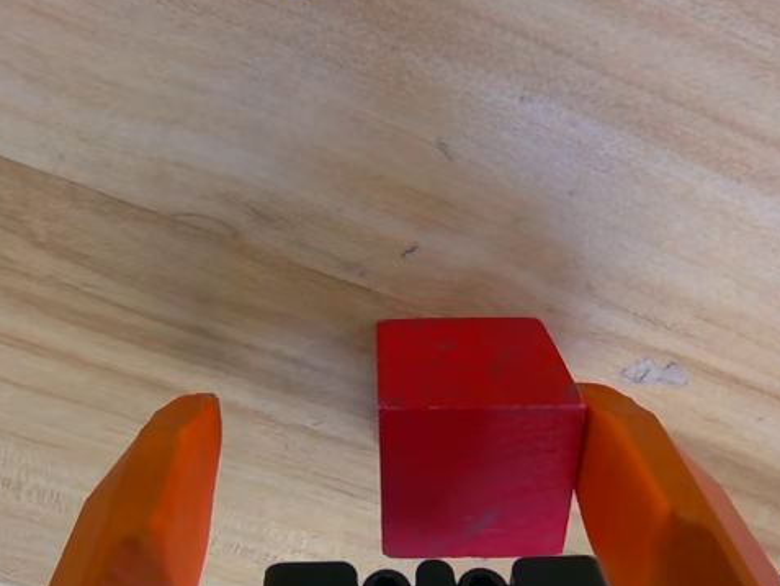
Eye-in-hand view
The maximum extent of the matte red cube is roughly 5cm.
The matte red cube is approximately 4cm in width.
